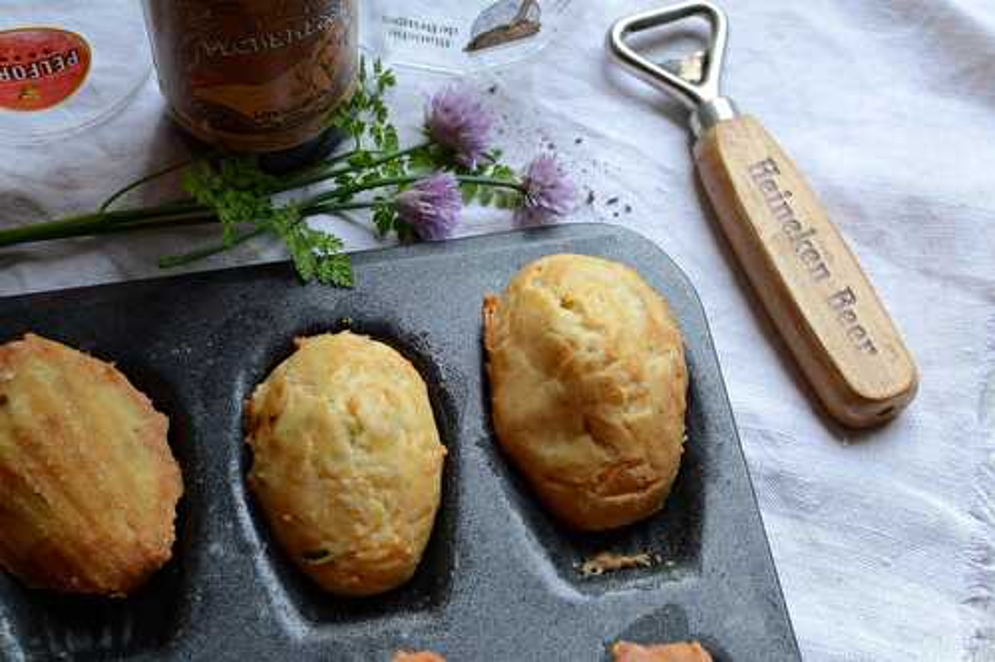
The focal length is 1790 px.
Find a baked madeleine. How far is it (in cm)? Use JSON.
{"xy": [588, 388], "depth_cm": 44.4}
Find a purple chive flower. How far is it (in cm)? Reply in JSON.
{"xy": [458, 124], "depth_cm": 49.2}
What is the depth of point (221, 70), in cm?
44.8
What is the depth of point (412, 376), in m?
0.45
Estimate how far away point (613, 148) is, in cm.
52.6
